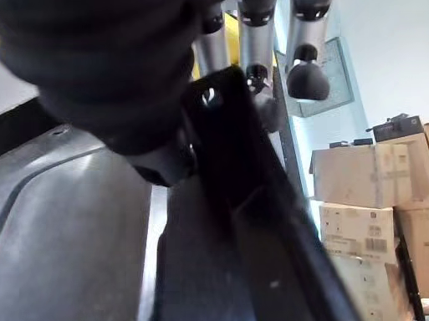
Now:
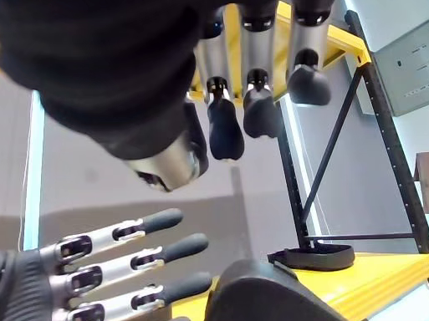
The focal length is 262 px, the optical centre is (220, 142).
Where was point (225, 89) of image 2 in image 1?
moved
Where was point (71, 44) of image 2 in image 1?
on the gripper
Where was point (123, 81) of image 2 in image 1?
on the gripper
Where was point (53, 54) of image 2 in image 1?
on the gripper
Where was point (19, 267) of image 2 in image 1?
out of view
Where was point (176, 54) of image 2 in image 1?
on the gripper
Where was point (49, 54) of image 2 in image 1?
on the gripper
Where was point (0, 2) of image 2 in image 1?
on the gripper
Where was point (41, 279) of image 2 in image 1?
out of view
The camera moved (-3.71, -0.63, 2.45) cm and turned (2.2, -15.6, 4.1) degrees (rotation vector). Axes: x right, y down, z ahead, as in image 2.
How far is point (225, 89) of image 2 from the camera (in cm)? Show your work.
Match in image 1: it moved, so can't triangulate
Estimated depth ≈ 13.2 cm
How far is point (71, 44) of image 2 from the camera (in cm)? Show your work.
Match in image 1: it moves with the camera, so can't triangulate
Estimated depth ≈ 5.2 cm
